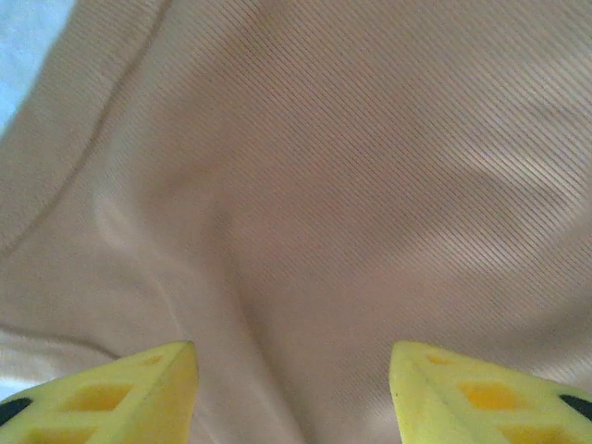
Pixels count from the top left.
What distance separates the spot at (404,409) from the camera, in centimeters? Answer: Approximately 8.3 centimeters.
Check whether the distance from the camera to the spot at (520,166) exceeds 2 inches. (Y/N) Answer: Y
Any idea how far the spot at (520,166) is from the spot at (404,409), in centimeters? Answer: About 8.6 centimeters apart.
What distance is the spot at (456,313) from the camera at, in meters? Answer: It's about 0.134 meters away.
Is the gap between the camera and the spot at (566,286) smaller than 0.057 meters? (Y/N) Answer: N
